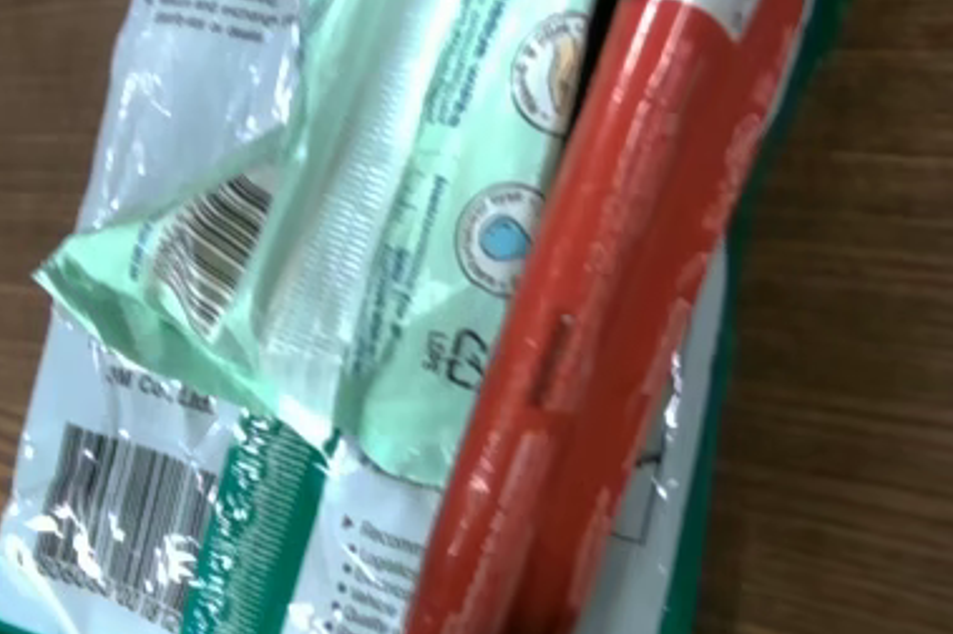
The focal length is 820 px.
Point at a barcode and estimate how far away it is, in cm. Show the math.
Pixel: (126, 494)
Endpoints: (101, 596), (145, 449)
Size in pixels = √((145 - 101)² + (596 - 449)²) = 153 px
True size ≈ 3.0 cm
Depth = focal length × true size / size in pixels = 820 × 3.0 / 153 = 16.1 cm
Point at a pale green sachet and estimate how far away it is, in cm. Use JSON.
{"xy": [305, 290], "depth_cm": 10.9}
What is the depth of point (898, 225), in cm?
11.5
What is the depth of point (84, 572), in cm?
15.9
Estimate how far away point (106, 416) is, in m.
0.16
